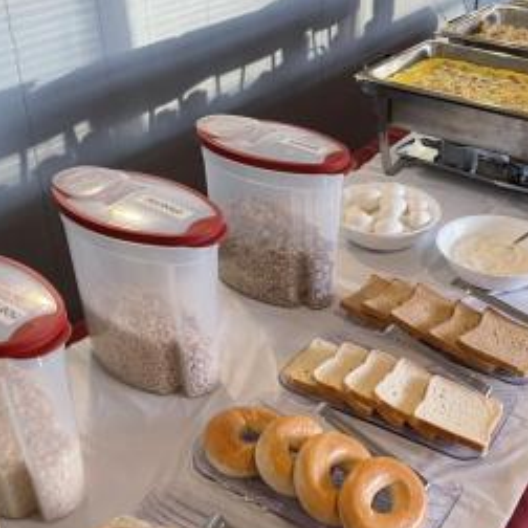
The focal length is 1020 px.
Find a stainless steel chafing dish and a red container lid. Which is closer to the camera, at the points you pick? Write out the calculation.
Stainless steel chafing dish: pixel (495, 128), depth ≈ 179.1 cm
Red container lid: pixel (137, 208), depth ≈ 120.5 cm
Comparison: 120.5 < 179.1
Answer: red container lid
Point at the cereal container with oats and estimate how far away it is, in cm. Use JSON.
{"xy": [145, 275], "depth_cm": 119.2}
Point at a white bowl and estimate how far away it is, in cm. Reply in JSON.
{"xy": [501, 235], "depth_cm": 166.3}
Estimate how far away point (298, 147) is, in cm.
135.4
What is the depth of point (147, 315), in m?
1.239
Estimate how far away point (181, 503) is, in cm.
114.3
